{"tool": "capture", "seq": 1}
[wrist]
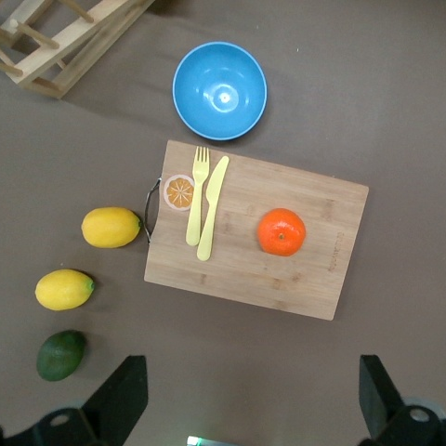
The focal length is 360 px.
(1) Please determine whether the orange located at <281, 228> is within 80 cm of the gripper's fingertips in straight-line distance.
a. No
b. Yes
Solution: b. Yes
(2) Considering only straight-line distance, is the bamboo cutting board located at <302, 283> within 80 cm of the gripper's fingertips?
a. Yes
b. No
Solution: a. Yes
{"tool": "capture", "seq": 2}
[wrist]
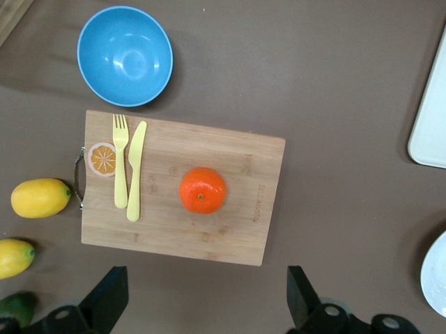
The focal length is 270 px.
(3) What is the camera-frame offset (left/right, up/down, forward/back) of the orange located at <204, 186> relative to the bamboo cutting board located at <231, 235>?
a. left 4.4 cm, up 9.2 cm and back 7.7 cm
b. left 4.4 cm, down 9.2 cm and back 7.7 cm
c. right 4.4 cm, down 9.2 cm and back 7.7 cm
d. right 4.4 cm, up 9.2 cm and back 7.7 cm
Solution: a. left 4.4 cm, up 9.2 cm and back 7.7 cm
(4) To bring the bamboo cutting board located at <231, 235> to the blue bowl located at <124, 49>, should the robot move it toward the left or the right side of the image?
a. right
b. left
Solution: b. left
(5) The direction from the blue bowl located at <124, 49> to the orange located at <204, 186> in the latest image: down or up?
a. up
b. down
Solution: b. down
